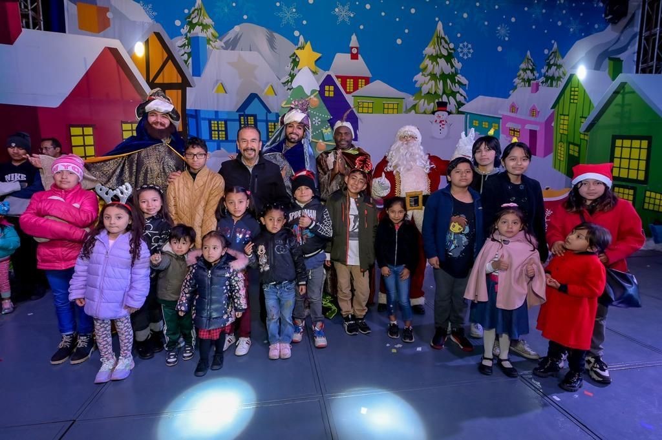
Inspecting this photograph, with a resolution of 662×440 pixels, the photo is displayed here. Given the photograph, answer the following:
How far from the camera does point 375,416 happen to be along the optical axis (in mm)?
2568

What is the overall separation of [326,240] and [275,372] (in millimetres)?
1190

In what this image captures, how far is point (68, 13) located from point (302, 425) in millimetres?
6344

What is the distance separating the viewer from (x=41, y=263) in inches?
124

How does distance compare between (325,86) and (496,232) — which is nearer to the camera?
(496,232)

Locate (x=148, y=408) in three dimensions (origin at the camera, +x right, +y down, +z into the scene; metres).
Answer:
(-1.22, 1.26, 2.65)

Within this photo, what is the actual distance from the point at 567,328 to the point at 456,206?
1201mm

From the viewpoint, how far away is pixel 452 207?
10.9 ft

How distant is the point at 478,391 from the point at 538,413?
389mm

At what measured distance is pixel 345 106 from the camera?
658 centimetres

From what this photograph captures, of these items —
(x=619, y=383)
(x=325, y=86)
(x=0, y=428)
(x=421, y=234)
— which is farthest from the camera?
(x=325, y=86)

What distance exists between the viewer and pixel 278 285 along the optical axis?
10.9ft

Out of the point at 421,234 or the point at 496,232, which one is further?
the point at 421,234

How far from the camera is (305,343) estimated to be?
3.58 m

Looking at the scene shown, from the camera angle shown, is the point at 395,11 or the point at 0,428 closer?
the point at 0,428

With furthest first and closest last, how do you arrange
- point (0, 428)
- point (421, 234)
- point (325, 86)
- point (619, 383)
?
point (325, 86), point (421, 234), point (619, 383), point (0, 428)

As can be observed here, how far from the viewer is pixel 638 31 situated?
293 inches

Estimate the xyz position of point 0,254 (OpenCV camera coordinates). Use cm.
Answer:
(-347, 36, 415)

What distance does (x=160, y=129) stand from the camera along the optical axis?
3770 mm

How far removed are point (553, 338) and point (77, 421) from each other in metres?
3.29

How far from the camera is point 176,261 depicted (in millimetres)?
3219

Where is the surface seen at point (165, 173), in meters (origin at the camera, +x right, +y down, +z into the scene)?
(-1.56, -0.44, 3.72)

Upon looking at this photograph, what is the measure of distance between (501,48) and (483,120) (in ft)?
4.26
